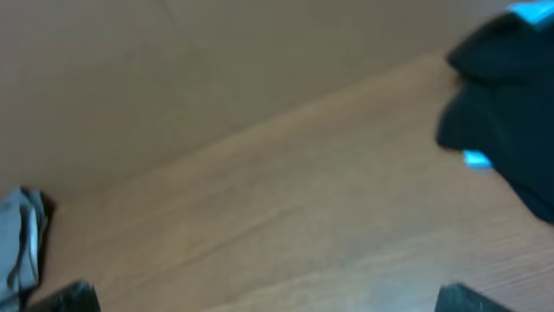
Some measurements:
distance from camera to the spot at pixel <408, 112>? 24.2 inches
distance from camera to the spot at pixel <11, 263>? 24.6 inches
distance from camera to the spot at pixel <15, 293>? 23.4 inches
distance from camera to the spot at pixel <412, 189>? 19.8 inches
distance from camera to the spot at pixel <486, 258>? 15.9 inches
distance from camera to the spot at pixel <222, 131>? 29.7 inches
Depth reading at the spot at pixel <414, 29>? 26.7 inches
